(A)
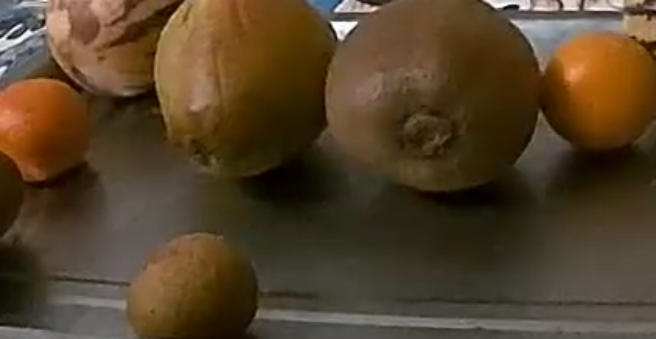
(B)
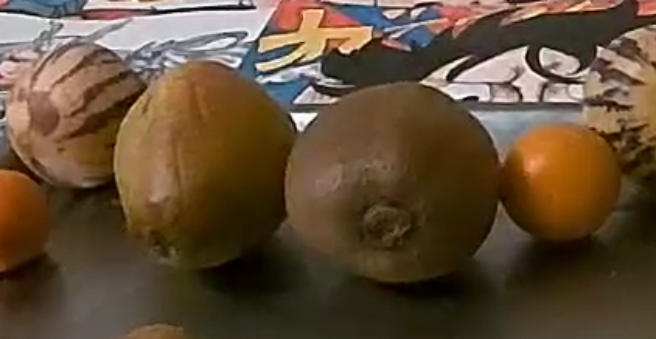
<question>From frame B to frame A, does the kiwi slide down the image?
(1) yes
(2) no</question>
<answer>2</answer>
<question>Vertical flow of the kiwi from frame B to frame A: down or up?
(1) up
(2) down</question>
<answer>1</answer>
